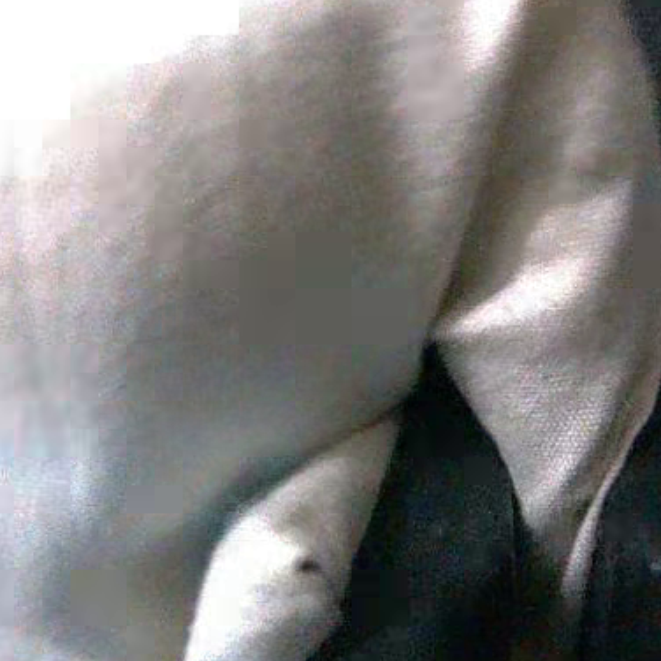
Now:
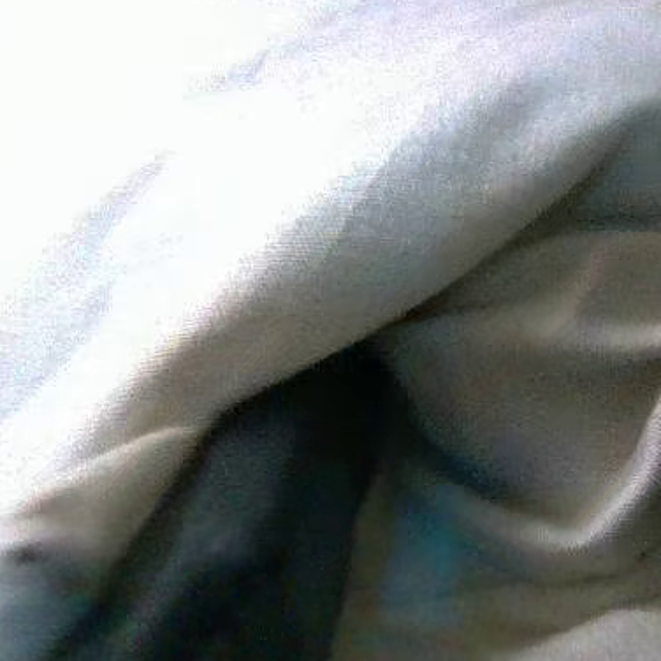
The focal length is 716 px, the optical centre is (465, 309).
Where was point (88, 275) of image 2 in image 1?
out of view
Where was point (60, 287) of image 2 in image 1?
out of view
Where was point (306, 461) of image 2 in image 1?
on the gripper
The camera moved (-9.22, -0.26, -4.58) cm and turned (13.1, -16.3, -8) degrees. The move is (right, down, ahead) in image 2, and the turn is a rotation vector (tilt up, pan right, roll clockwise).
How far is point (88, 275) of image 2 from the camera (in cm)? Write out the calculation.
Match in image 1: out of view, so can't triangulate
Estimated depth ≈ 9.4 cm
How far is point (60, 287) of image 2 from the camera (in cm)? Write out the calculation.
Match in image 1: out of view, so can't triangulate
Estimated depth ≈ 9.5 cm
